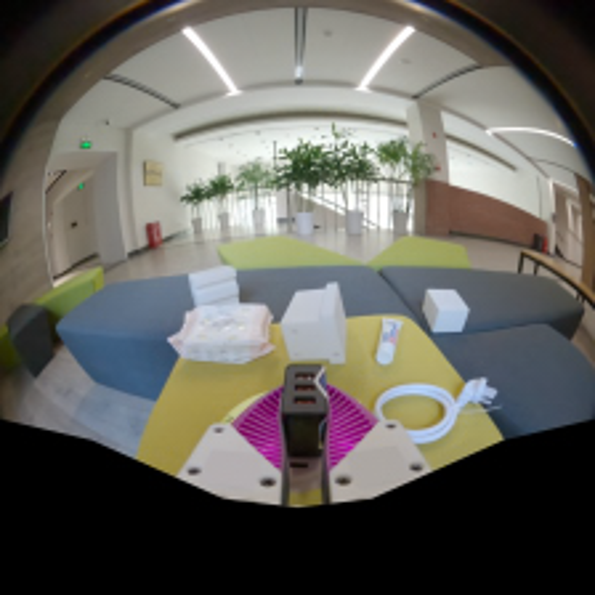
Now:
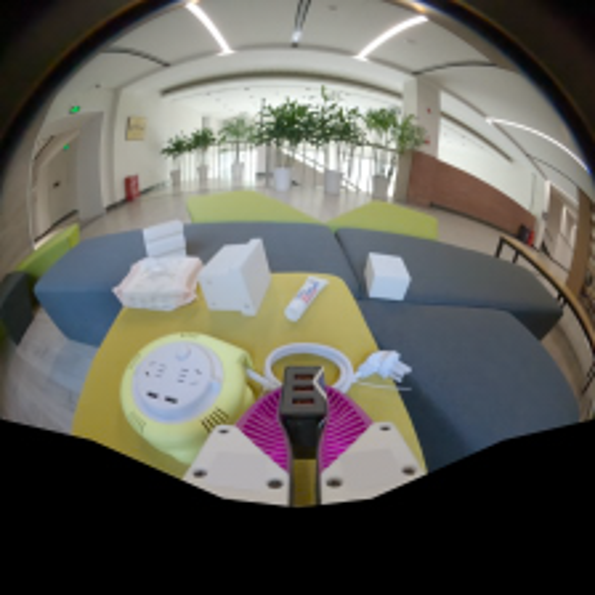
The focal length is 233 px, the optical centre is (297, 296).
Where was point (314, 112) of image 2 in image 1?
[328, 152]
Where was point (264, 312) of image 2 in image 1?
[351, 358]
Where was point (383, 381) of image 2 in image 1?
[475, 406]
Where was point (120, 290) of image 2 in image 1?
[180, 341]
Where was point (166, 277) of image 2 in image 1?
[234, 327]
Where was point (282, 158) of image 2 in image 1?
[303, 202]
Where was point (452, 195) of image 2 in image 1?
[468, 219]
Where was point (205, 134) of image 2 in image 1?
[223, 180]
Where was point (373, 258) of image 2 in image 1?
[432, 294]
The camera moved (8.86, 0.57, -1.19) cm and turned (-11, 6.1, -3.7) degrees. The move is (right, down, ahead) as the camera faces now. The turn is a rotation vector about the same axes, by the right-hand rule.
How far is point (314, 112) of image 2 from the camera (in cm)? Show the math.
Same point in image 1: (328, 152)
Lens distortion: too large to triangulate
Depth by eye ≈ 293.1 cm
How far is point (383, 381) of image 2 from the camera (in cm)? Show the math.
Same point in image 1: (475, 406)
Lens distortion: too large to triangulate
Depth by eye ≈ 25.6 cm
